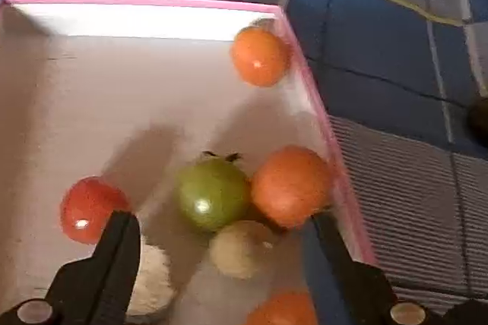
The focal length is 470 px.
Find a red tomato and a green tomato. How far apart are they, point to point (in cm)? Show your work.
Red tomato: pixel (90, 206), depth ≈ 18.5 cm
Green tomato: pixel (212, 193), depth ≈ 19.4 cm
Gap across the image ≈ 5.0 cm
Depth gap = 19.4 − 18.5 = 0.9 cm
Total distance = √(gap across the image² + depth gap²) = √(5.0² + 0.9²) = 5.1 cm
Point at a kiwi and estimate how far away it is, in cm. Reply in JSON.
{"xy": [241, 248], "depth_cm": 18.1}
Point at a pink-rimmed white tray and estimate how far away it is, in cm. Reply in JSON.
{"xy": [146, 11], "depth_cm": 29.0}
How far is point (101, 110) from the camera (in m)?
0.254
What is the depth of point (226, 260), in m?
0.181
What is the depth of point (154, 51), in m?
0.292
